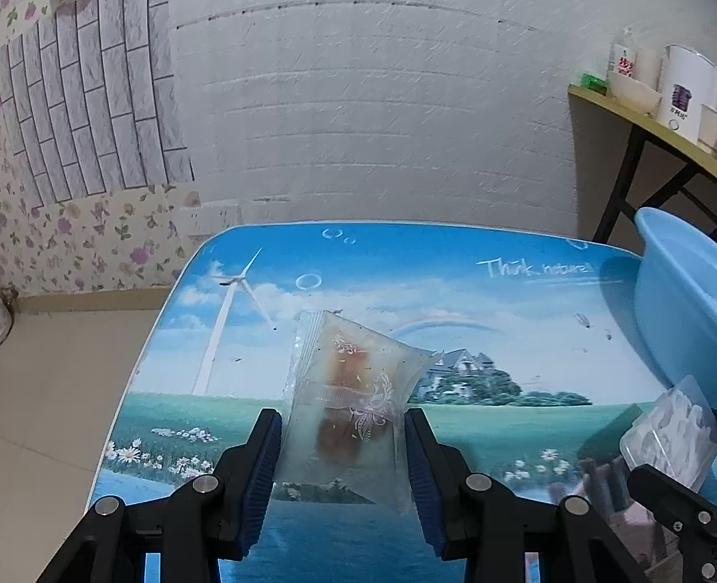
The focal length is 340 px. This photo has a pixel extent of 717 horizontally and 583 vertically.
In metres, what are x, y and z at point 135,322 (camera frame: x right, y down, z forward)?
(-0.768, 0.090, 0.996)

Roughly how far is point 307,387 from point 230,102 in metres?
0.740

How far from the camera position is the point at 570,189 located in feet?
2.561

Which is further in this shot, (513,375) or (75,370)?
(75,370)

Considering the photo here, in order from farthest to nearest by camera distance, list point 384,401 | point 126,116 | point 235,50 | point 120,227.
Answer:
point 120,227, point 126,116, point 235,50, point 384,401

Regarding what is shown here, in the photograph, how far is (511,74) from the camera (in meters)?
0.602

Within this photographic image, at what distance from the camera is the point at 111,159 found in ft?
2.259

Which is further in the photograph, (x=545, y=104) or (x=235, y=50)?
(x=545, y=104)

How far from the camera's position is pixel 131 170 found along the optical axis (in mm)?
721

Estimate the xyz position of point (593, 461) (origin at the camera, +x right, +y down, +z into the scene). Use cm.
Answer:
(15.0, 10.0, 15.8)

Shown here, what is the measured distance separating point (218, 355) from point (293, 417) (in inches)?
4.72

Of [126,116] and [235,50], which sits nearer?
[235,50]

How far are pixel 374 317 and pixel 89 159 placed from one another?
0.940m

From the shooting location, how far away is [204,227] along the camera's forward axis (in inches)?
33.74

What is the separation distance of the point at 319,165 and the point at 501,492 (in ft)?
2.585

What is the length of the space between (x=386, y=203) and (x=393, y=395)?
748 millimetres

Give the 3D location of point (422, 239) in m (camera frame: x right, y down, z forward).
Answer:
(0.065, -0.053, 0.342)

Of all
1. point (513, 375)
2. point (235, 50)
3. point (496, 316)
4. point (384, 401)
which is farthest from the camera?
point (235, 50)

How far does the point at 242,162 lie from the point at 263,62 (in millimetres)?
252

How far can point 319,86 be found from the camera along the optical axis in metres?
0.638

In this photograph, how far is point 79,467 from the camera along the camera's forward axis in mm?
600

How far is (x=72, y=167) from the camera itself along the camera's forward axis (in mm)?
676

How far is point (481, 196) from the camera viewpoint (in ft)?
2.671
